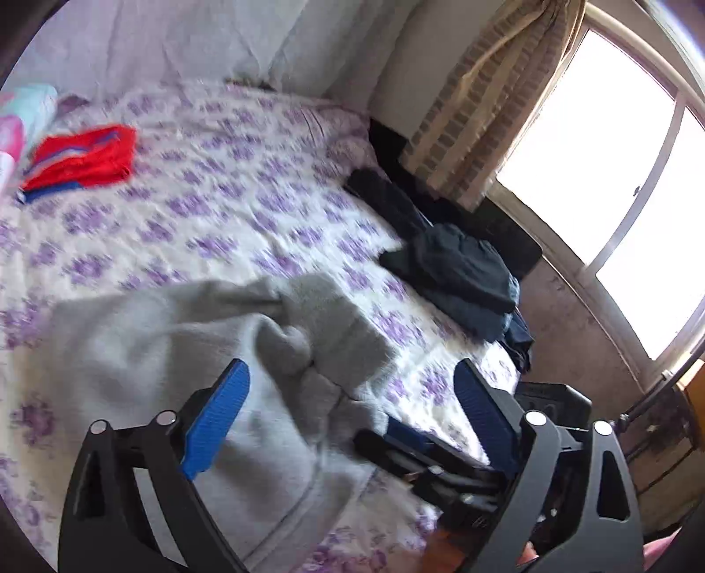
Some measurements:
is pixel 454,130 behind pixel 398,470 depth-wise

yes

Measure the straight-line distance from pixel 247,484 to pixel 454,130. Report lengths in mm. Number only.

864

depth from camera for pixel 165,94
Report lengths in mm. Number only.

386

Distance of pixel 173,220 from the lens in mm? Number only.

286

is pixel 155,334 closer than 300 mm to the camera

yes

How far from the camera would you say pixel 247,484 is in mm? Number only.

135

